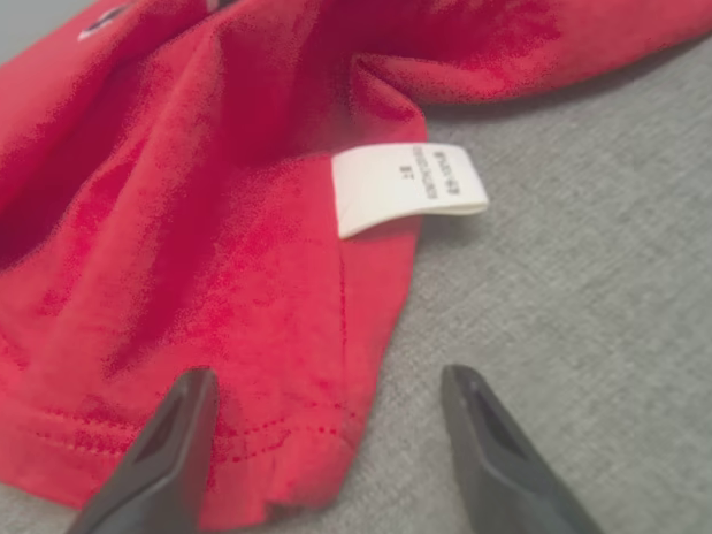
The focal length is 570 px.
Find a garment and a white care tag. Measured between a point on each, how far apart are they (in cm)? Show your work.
Garment: pixel (152, 189), depth ≈ 11.1 cm
White care tag: pixel (403, 177), depth ≈ 12.0 cm
Offset across the image ≈ 5.0 cm
Depth offset = 12.0 - 11.1 = 0.9 cm
Distance = √(offset across the image² + depth offset²) = √(5.0² + 0.9²) = 5.1 cm
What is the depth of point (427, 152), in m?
0.124
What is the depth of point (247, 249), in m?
0.123
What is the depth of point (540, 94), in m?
0.142
